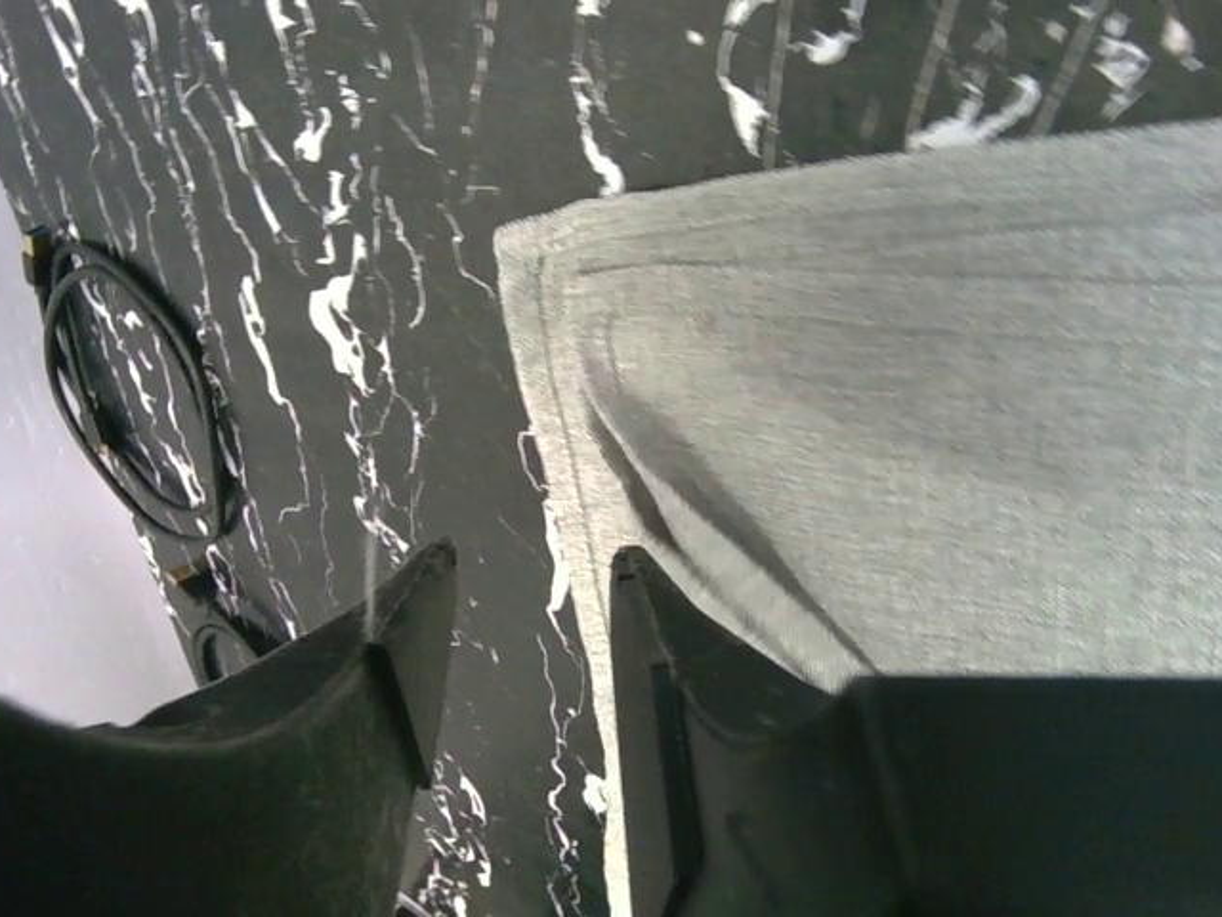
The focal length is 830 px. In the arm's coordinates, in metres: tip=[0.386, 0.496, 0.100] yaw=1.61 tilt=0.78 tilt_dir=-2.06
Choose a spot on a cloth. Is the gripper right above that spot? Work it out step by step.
Cloth: pixel (953, 390)
Where the gripper would land: (736, 421)
Gap right in the picture ≈ 0.047 m
Gap up in the picture ≈ 0.021 m
Picture right, in the arm's axes = (cos(yaw), sin(yaw)) = (cos(1.61), sin(1.61)) = (-0.039, 0.999)
Picture up, in the arm's axes = (-sin(yaw), cos(yaw)) = (-0.999, -0.039)
Move = gap right * picture right + gap up * picture up = 0.047 * (-0.039, 0.999) + 0.021 * (-0.999, -0.039) = (-0.023, 0.046) m
Target = tip + move = (0.386, 0.496) + (-0.023, 0.046) = (0.363, 0.542) m
Distance to move = sqrt((-0.023)^2 + 0.046^2) = 0.051 m
Lined up (within 0.02 m)? 0.051 >= 0.02, so no
